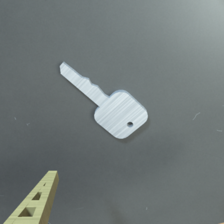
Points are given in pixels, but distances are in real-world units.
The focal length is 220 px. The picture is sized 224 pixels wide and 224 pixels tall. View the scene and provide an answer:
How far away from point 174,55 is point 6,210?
178mm

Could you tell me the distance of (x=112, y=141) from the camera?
0.471 ft

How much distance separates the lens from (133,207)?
0.174 meters

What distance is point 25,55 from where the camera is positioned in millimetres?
118

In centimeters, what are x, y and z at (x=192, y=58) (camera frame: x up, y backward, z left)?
(2.9, -11.5, -4.3)

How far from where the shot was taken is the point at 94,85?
12.2 centimetres

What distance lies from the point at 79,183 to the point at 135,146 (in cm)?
5.4

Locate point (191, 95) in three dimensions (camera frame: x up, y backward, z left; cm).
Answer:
(1.0, -12.6, -4.7)

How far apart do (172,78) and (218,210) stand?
12.2 cm

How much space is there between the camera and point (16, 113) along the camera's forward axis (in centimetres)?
13.6

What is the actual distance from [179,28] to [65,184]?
13.2 centimetres

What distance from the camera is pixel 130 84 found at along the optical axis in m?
0.124

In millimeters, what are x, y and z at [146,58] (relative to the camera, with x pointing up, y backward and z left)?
(29, -116, -18)

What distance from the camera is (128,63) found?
0.387ft

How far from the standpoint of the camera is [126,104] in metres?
0.126

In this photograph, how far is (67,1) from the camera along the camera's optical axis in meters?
0.105
